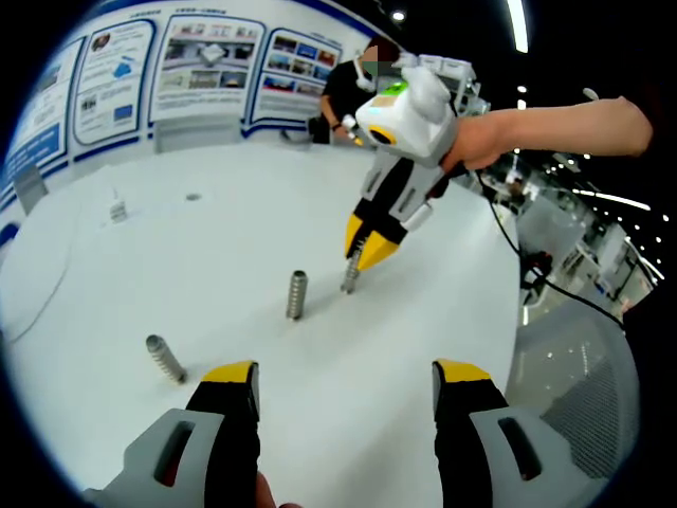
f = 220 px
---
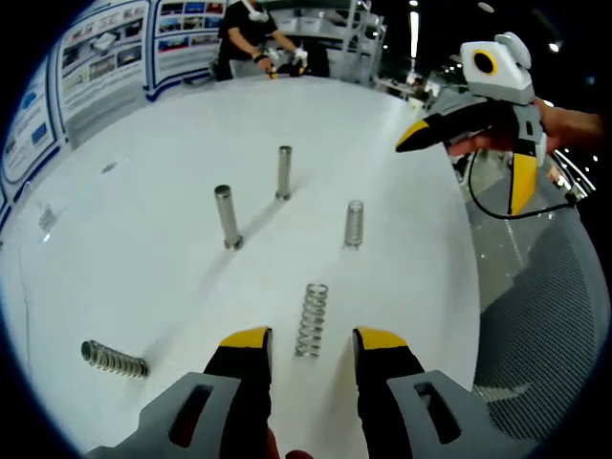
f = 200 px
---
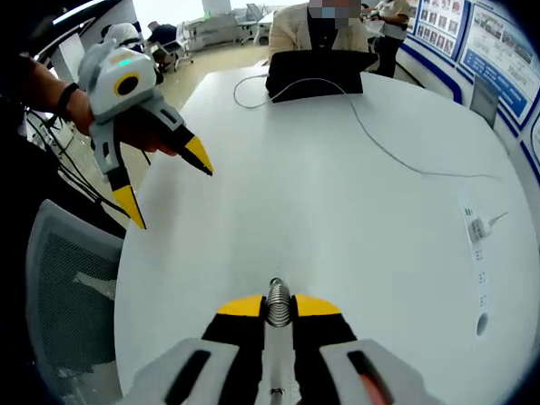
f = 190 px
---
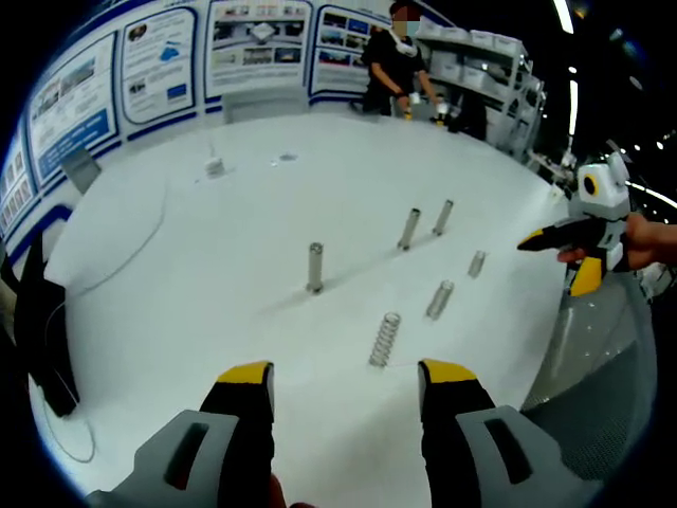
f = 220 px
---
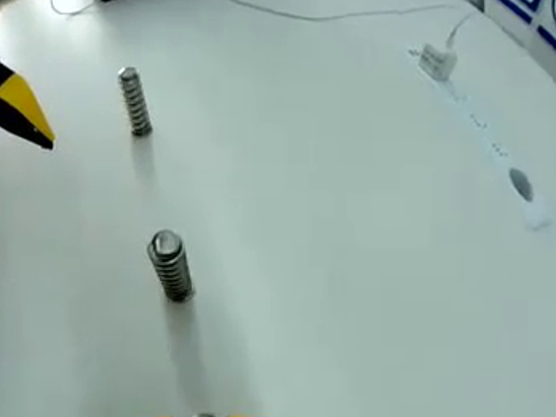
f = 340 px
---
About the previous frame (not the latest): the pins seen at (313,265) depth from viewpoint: 193 mm
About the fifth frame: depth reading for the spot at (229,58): 308 mm
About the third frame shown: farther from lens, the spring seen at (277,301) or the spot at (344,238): the spot at (344,238)
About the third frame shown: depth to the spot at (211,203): 252 mm
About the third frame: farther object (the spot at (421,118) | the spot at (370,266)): the spot at (421,118)
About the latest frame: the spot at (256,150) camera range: 241 mm
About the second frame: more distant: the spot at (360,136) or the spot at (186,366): the spot at (360,136)
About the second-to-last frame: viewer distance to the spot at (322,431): 131 mm
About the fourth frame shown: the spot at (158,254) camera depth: 228 mm
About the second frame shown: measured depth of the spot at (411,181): 276 mm
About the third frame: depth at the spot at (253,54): 2328 mm
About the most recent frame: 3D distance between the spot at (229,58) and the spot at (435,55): 236 mm
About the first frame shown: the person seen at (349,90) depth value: 1170 mm
